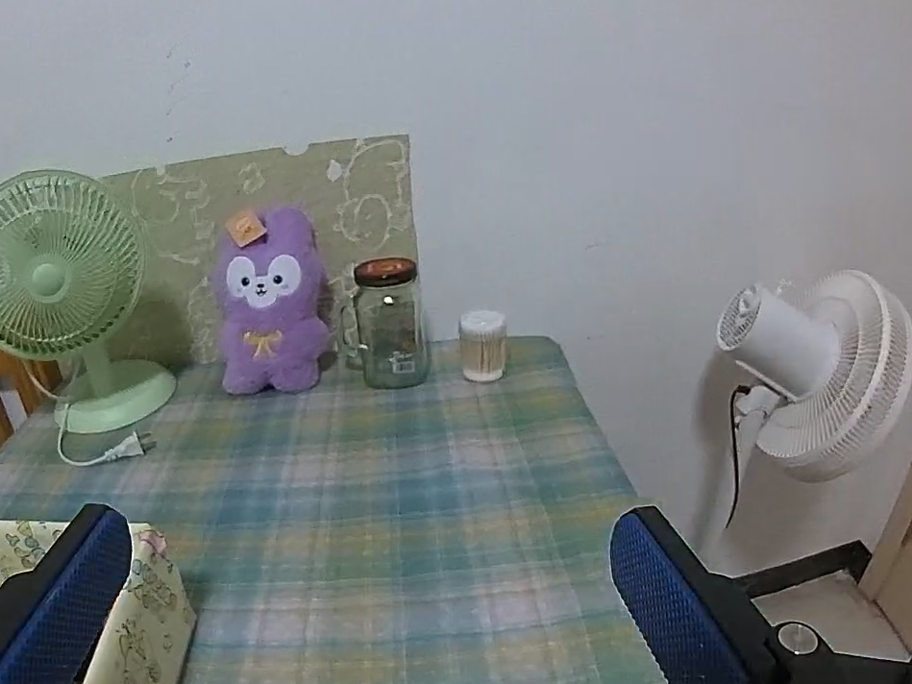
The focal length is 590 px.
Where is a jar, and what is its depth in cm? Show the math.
Position in the image: (386, 339)
Edge pixels: (374, 259), (392, 388)
Apparent size = sqrt((392 - 374)^2 + (388 - 259)^2) = 130 px
True size ≈ 15.3 cm
Distance from the camera = focal length * true size / apparent size = 590 * 15.3 / 130 = 69.4 cm
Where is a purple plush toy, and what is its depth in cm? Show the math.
Position in the image: (269, 283)
Edge pixels: (263, 213), (279, 389)
Apparent size = sqrt((279 - 263)^2 + (389 - 213)^2) = 177 px
True size ≈ 22.1 cm
Distance from the camera = focal length * true size / apparent size = 590 * 22.1 / 177 = 73.7 cm
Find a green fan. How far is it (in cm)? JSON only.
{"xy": [50, 253], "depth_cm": 55.6}
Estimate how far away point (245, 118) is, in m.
0.695
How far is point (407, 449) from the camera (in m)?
0.583
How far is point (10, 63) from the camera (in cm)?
65.0
